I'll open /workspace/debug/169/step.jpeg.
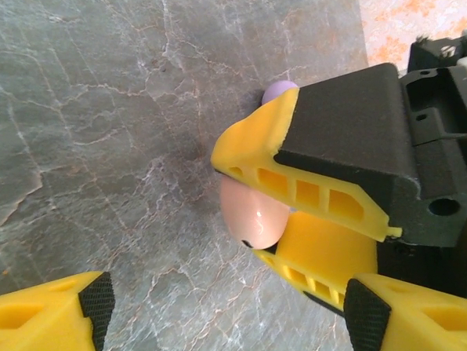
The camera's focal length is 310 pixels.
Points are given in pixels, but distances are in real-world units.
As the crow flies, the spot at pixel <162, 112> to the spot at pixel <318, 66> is 23.8cm.
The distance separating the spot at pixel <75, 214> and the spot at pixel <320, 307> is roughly 21.6cm.
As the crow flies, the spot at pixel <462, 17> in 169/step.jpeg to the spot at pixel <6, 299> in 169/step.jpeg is 69.6cm.
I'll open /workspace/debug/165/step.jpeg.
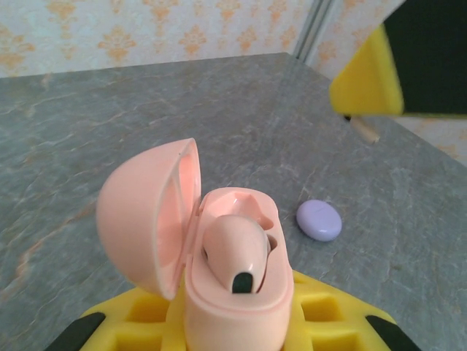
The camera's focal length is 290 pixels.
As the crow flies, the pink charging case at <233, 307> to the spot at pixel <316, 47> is 79.2cm.
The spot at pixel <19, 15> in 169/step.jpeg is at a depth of 9.4cm.
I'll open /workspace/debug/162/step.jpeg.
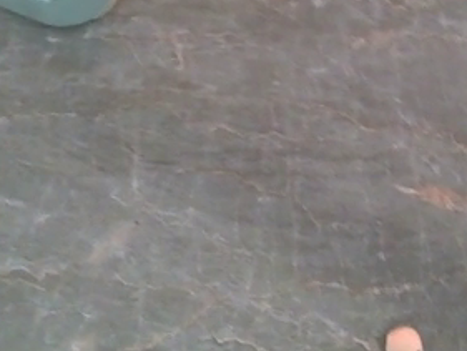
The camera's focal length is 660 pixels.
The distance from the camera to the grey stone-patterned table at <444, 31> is 36.6cm.
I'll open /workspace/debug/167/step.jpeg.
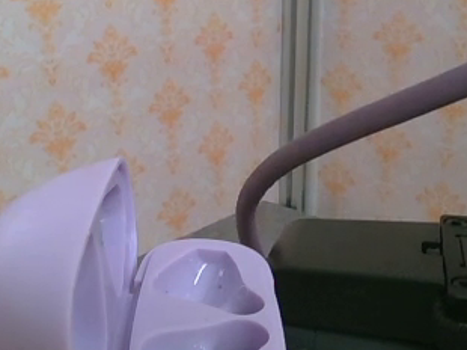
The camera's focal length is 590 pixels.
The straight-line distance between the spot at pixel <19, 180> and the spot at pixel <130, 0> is 20.4cm.
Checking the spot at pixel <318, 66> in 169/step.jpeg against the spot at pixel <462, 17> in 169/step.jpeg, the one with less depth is the spot at pixel <318, 66> in 169/step.jpeg.
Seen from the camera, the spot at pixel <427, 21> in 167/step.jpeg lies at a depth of 66.5cm.
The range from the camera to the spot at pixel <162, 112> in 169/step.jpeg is 13.8cm.
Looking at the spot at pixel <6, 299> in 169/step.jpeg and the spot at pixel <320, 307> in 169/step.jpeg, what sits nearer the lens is the spot at pixel <6, 299> in 169/step.jpeg.
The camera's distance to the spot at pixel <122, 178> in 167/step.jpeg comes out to 8.8cm.
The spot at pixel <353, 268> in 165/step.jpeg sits 29.3cm from the camera.
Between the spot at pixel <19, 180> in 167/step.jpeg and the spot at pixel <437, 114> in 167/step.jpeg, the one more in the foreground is the spot at pixel <19, 180> in 167/step.jpeg.
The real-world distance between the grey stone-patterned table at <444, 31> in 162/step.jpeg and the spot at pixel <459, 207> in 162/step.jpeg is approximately 10.5cm.
